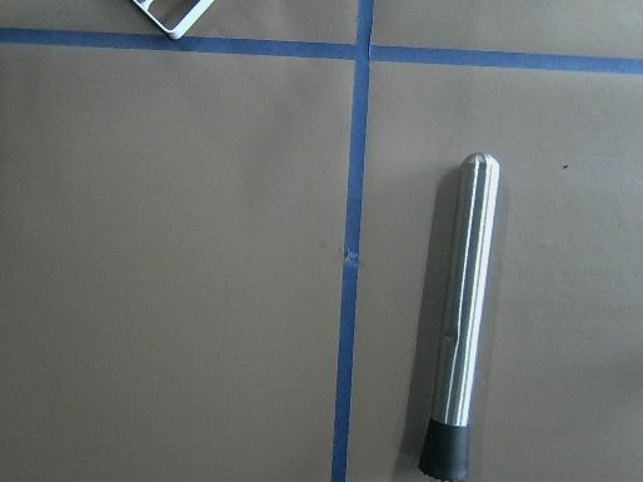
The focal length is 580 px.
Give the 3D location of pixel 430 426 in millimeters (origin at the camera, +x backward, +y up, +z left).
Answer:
(-373, -119, -70)

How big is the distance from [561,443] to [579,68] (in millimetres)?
247

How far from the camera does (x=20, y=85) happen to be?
1.227ft

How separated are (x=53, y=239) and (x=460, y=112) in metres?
0.279

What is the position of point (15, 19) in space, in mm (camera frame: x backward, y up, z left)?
(-373, 143, 198)

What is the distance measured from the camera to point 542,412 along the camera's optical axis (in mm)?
389

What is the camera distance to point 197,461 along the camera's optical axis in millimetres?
383

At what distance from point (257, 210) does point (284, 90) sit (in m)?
0.080

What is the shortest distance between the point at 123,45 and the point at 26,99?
0.072 m

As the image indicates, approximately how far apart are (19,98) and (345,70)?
0.213 meters

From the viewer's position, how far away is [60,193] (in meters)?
0.376

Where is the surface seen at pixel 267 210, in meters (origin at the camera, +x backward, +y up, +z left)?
(-0.381, 0.020, 0.036)

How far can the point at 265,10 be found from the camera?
0.377m

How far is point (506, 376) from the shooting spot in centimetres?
38.8

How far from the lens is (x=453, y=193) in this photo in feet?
1.258

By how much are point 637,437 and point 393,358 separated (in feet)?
0.563

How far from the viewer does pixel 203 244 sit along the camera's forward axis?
380 millimetres

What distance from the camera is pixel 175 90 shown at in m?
0.377
